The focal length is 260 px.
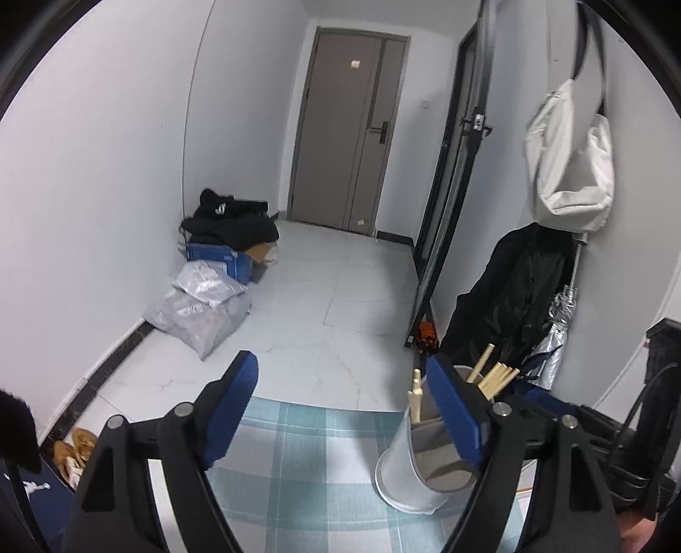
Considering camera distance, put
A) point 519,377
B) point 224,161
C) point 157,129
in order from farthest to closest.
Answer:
point 224,161, point 157,129, point 519,377

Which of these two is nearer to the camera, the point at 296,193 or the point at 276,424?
the point at 276,424

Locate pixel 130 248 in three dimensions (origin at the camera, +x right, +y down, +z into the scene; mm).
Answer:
(-776, -158, 736)

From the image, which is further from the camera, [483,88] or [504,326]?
[483,88]

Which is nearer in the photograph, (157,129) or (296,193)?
(157,129)

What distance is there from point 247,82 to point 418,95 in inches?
56.71

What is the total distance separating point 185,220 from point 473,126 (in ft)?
3.931

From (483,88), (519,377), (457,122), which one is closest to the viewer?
(519,377)

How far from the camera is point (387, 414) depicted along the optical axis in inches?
14.92

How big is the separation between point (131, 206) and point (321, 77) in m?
2.014

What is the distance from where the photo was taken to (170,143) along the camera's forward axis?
2.542 feet

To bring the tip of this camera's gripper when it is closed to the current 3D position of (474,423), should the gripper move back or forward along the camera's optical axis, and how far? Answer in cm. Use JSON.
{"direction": "back", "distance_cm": 6.2}

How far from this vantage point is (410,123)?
1.876 metres

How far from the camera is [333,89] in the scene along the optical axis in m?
1.813

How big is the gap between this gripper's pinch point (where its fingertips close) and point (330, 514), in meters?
0.250

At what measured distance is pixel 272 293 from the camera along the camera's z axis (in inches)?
53.54

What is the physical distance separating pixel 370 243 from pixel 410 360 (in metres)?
1.393

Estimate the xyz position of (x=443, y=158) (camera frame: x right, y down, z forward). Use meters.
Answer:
(0.810, -1.031, 1.750)

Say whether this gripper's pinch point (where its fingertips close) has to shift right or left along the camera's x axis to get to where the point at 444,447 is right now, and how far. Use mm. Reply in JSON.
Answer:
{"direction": "right", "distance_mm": 110}

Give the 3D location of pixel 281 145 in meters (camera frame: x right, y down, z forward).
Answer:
(-0.507, -1.282, 2.018)

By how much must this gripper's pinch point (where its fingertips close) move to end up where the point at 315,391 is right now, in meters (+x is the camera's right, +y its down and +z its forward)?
(-0.085, 0.322, 0.749)

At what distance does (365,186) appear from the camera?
224.0 cm

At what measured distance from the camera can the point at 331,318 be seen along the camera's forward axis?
1.272m

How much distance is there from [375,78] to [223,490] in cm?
259.7

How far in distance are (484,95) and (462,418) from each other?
959mm

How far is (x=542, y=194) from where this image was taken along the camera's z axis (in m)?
0.312

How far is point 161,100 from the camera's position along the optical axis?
0.609 metres
